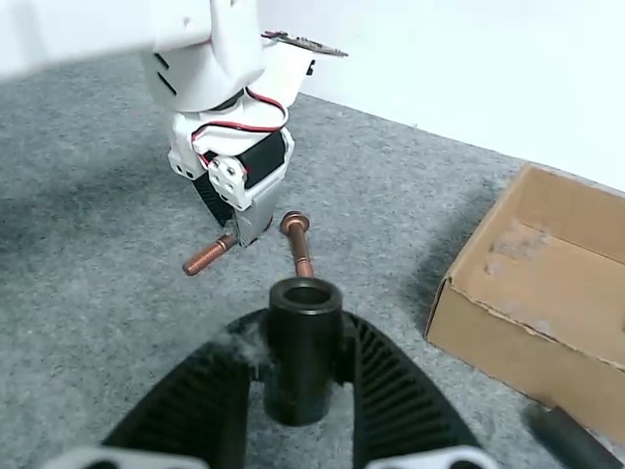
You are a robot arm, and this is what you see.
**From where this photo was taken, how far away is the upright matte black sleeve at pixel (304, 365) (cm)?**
Somewhere near 11.4 centimeters.

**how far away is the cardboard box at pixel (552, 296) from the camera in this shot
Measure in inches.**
The depth is 11.5 inches.

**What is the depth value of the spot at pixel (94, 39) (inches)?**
That's 6.3 inches.

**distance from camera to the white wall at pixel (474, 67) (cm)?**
It's 42.5 centimeters away.

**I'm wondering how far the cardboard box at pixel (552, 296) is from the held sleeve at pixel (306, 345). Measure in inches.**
They're about 9.5 inches apart.

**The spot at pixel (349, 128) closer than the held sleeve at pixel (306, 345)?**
no

